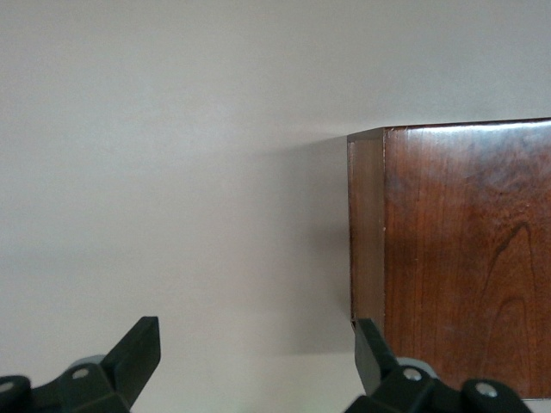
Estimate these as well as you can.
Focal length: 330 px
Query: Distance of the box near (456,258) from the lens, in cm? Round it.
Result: 39 cm
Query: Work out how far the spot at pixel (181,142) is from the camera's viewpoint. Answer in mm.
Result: 579 mm
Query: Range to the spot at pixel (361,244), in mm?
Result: 513 mm
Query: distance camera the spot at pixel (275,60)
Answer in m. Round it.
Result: 0.55 m
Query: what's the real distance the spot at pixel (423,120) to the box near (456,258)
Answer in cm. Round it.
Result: 28 cm
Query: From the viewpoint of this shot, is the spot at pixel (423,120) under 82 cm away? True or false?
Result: true
